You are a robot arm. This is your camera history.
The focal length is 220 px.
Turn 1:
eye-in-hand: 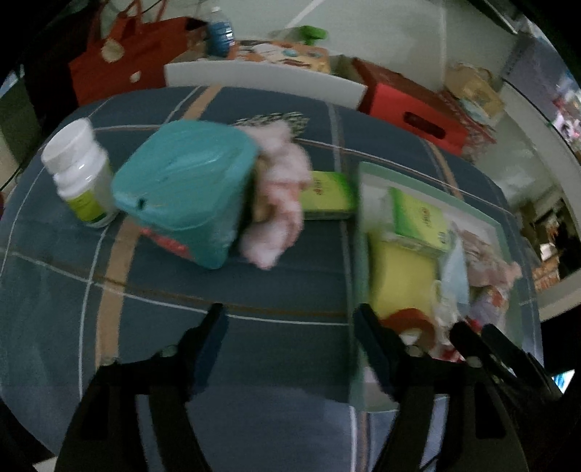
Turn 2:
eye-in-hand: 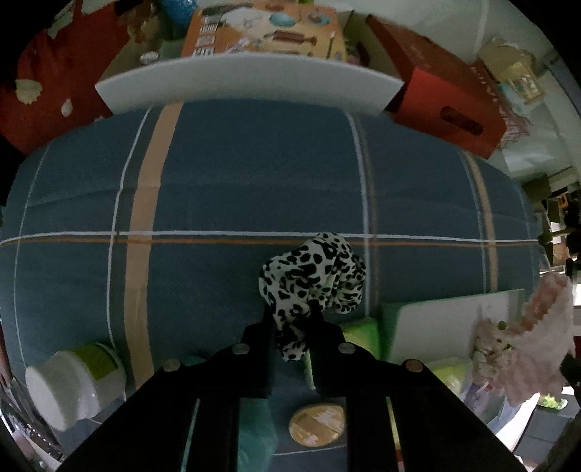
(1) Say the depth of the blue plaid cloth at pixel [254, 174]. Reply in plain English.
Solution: The depth is 0.191 m.
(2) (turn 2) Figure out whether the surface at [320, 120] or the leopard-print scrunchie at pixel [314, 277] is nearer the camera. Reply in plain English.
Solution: The closer one is the leopard-print scrunchie at pixel [314, 277].
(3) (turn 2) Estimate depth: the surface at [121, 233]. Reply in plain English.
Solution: Close to 0.162 m.
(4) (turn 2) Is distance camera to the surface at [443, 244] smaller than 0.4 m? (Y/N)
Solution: Y
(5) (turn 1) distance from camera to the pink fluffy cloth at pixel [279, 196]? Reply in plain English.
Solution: That's 0.144 m.
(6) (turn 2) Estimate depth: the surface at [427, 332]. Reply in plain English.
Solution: 0.191 m.
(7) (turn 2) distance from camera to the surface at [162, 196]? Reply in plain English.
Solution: Depth: 0.174 m.
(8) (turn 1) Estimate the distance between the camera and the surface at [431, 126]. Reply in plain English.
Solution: Depth: 0.432 m.
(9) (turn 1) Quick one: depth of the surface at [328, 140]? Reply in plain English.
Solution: 0.275 m or so.
